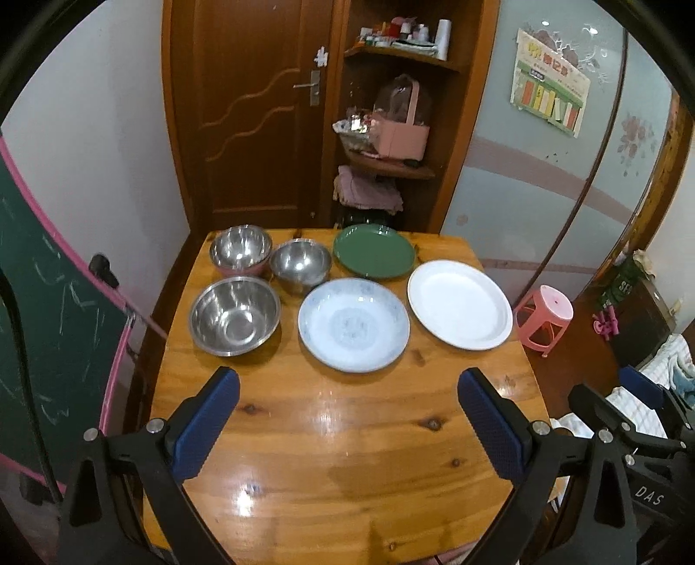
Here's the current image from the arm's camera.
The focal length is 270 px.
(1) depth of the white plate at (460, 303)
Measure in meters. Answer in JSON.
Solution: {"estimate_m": 0.517}
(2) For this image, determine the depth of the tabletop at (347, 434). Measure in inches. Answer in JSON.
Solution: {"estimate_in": 13.2}
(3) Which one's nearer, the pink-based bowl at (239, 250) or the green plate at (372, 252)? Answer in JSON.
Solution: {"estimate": "pink-based bowl"}
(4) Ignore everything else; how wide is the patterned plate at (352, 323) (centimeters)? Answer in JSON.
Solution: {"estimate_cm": 18.7}
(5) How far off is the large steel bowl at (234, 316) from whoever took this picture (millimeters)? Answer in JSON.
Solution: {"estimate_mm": 432}
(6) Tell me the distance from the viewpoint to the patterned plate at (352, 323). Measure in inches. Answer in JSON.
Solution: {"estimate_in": 17.8}
